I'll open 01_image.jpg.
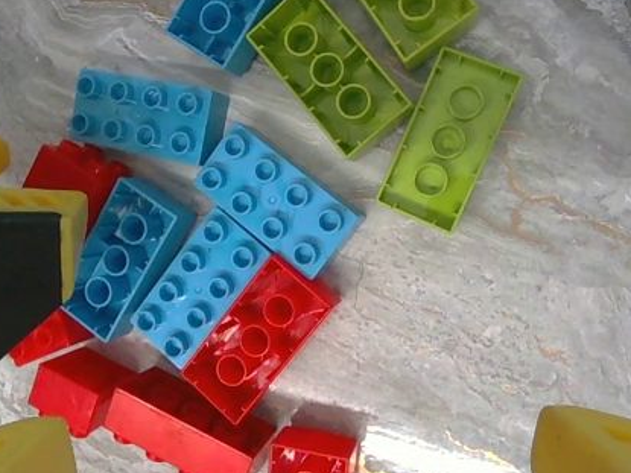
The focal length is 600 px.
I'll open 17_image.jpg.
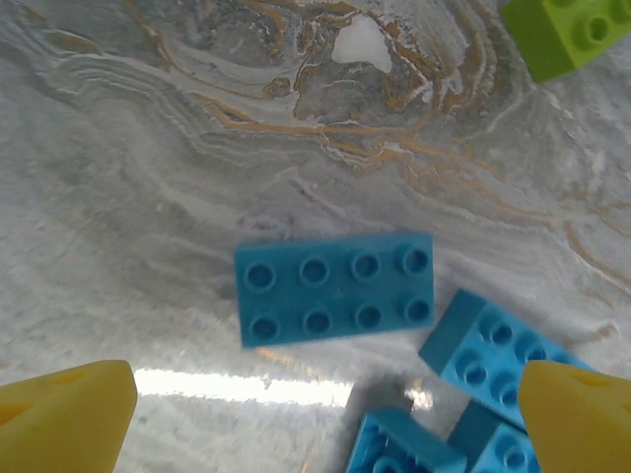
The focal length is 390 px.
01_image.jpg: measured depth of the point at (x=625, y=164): 22.0 cm
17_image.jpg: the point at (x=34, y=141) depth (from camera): 12.2 cm
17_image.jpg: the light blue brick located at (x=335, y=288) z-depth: 12.2 cm
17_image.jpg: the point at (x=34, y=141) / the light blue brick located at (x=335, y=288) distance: 10.7 cm
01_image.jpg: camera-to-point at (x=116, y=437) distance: 24.4 cm
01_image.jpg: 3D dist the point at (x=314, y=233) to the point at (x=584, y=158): 10.5 cm
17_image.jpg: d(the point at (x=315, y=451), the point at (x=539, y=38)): 17.0 cm
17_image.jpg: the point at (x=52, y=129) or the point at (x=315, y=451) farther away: the point at (x=315, y=451)
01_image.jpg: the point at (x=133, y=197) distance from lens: 24.6 cm
